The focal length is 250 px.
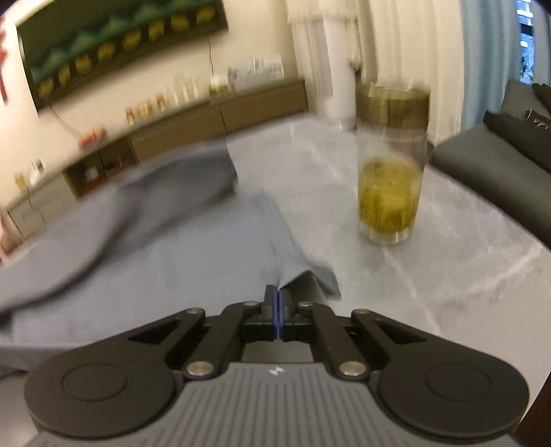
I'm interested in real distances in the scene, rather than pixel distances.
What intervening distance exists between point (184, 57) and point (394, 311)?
2105 mm

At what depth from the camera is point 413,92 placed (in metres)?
0.169

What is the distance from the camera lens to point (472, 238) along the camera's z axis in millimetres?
257

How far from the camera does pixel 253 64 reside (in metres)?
1.750

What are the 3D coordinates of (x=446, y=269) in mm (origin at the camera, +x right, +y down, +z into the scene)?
(187, 33, 236)

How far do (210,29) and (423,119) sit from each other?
1979 mm

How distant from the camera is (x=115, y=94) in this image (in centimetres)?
144.1

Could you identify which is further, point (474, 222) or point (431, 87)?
point (431, 87)

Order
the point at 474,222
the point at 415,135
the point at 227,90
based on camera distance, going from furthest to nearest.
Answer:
the point at 227,90, the point at 474,222, the point at 415,135

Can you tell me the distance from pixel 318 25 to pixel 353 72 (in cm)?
48.1

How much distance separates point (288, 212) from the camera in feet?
1.173

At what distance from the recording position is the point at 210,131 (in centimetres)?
159.2

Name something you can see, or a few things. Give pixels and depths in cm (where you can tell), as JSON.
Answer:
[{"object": "worktop", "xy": [447, 275], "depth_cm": 23.0}, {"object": "grey garment", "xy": [145, 248]}]

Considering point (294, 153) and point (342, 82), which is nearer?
point (294, 153)

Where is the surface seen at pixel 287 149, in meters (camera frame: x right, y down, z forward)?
(0.026, -0.187, 0.517)

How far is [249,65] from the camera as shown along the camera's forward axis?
175.5cm

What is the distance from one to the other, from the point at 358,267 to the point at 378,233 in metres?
0.045

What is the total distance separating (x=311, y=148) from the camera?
50.0 cm
